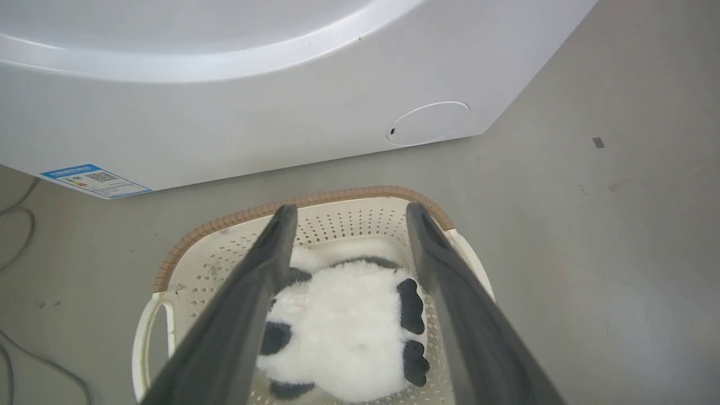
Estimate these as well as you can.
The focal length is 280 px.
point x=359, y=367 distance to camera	26.8 centimeters.
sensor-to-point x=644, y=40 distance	54.6 centimeters.
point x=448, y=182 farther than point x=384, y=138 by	6.3 centimeters.
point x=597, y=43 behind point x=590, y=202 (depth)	11.1 centimeters.
